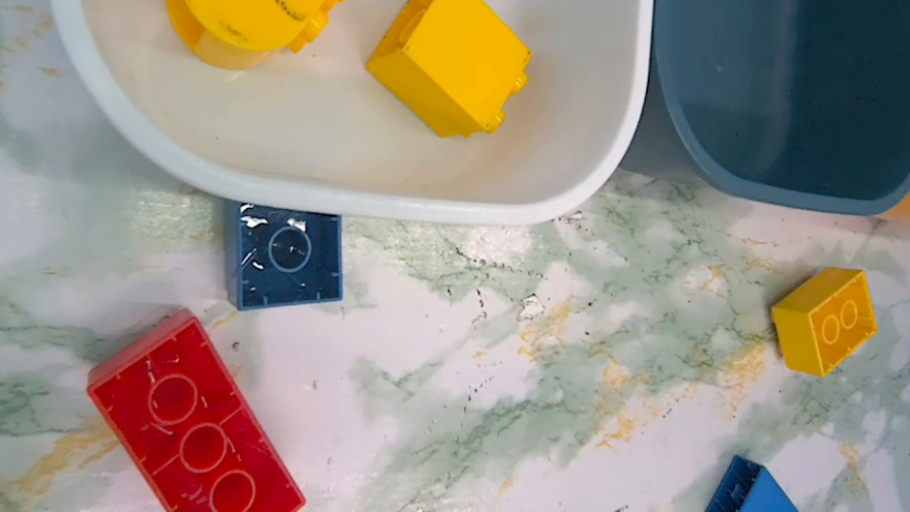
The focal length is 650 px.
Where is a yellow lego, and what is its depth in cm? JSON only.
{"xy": [452, 56], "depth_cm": 20.9}
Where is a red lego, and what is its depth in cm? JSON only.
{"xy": [167, 395], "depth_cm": 18.3}
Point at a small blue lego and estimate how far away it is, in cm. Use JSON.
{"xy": [748, 508], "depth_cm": 29.7}
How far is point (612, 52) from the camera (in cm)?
20.9
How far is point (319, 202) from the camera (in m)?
0.155
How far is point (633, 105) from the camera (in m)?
0.200
